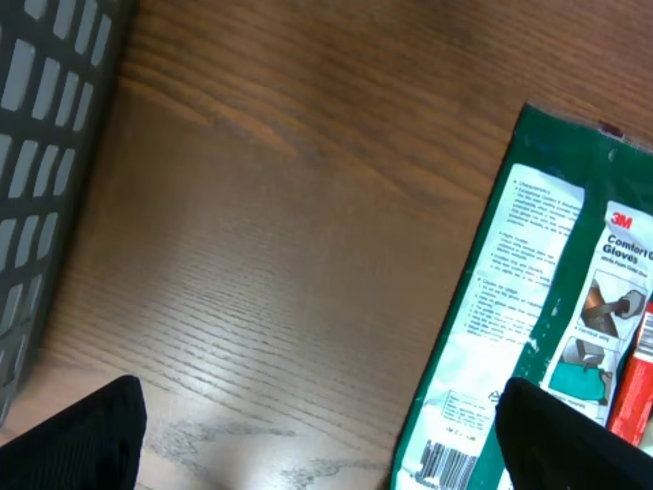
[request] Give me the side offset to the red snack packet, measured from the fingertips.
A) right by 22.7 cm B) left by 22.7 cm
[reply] A
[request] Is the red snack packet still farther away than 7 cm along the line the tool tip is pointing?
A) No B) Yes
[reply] B
